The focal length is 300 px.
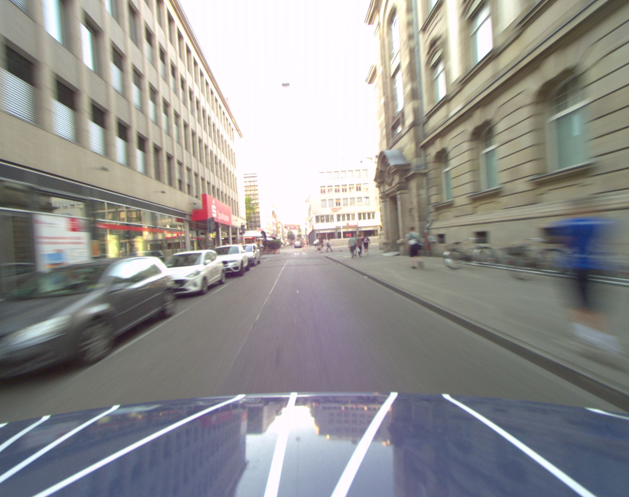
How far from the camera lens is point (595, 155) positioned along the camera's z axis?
790 cm

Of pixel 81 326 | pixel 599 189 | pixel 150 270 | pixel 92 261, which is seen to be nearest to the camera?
pixel 81 326

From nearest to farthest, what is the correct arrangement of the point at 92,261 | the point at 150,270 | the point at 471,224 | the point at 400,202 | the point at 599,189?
1. the point at 150,270
2. the point at 599,189
3. the point at 92,261
4. the point at 471,224
5. the point at 400,202

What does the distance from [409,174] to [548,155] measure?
27.3ft

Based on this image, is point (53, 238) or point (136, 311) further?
point (53, 238)

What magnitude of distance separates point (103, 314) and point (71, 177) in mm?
8339

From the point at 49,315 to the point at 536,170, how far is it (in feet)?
41.1

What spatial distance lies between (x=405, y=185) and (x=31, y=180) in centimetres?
1735

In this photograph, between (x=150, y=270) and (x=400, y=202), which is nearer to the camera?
(x=150, y=270)

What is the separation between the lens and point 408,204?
60.7ft

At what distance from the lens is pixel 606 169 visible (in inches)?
302

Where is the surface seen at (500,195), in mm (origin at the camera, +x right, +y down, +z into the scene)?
(6760, -1934, 11356)

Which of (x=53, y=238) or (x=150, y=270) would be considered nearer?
(x=150, y=270)

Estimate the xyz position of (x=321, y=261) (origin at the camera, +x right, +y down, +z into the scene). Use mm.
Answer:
(422, 996, 23512)

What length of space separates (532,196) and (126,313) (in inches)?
459

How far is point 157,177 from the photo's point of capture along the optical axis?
675 inches

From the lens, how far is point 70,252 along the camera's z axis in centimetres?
958

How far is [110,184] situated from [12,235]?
3.89 m

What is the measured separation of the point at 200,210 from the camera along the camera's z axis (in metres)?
21.8

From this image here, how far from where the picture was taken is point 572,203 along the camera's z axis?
866 centimetres

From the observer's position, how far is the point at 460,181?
45.8 ft

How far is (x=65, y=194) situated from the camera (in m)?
9.56

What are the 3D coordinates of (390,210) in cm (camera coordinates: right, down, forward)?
(534, -272, 2163)
